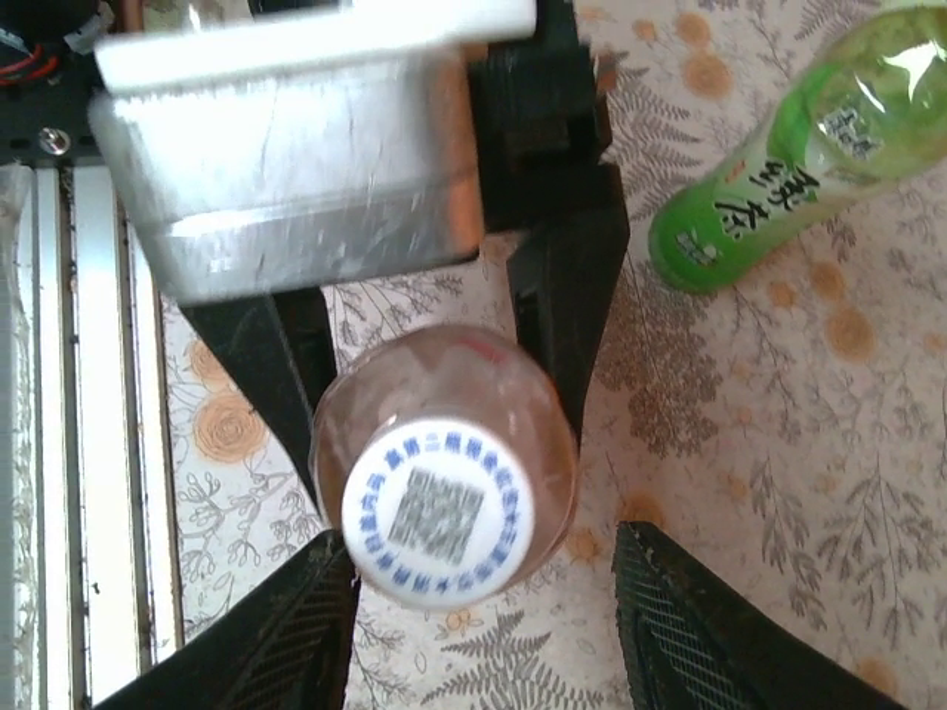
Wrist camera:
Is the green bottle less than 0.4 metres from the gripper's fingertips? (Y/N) Y
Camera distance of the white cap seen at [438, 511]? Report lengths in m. roughly 0.085 metres
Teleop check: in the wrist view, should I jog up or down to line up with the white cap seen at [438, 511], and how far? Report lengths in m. up 0.014 metres
